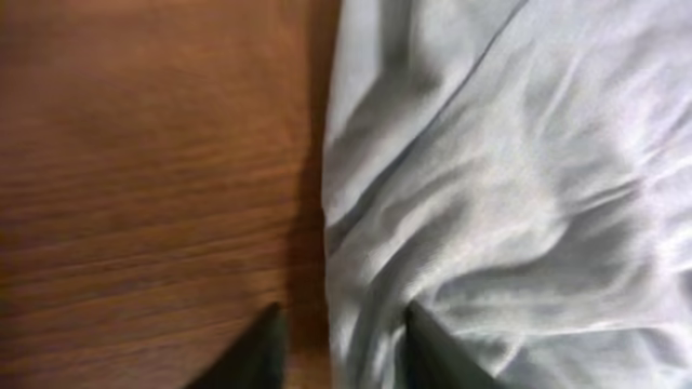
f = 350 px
The point at <319, 340> is how far from the camera?
A) 74.0 cm
B) 39.1 cm
C) 10.9 cm
D) 20.6 cm
C) 10.9 cm

Taking depth into account, what's the distance between the point at <168, 265> and the point at <494, 31>?
A) 18.7 cm
B) 13.1 cm
C) 6.4 cm
D) 9.2 cm
B) 13.1 cm

How far back from the lens is the point at <494, 31>?
A) 5.5 cm
B) 11.9 cm
C) 25.8 cm
D) 55.8 cm
B) 11.9 cm

Work out how far the point at <395, 317> is from the camera's viewpoint.
A) 10.5 cm
B) 17.9 cm
C) 30.6 cm
D) 6.1 cm
A) 10.5 cm

Measure the point at <390, 119> to the point at <395, 317>, straight line.
A) 6.1 cm
B) 11.3 cm
A) 6.1 cm

Say whether the point at <503, 213> is located less than 6 cm from the camera that shot this.
A) No
B) Yes
A) No

How far from the point at <132, 365> is the point at <503, 213>?
A) 2.6 cm
B) 5.6 cm
C) 1.2 cm
D) 12.4 cm
D) 12.4 cm

What's the depth of the point at <168, 265> in this frame?
A) 24.0 cm
B) 16.0 cm
C) 10.7 cm
C) 10.7 cm

